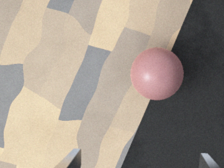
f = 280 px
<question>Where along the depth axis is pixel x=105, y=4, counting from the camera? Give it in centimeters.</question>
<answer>roughly 22.4 centimeters</answer>
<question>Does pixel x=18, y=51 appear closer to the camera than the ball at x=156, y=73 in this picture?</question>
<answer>nope</answer>
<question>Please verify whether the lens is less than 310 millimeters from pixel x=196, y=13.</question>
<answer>yep</answer>
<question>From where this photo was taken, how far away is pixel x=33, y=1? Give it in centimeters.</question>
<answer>roughly 23.0 centimeters</answer>
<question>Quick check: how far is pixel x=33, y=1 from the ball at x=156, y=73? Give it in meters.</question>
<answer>roughly 0.116 meters</answer>
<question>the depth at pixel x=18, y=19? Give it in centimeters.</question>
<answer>roughly 23.4 centimeters</answer>
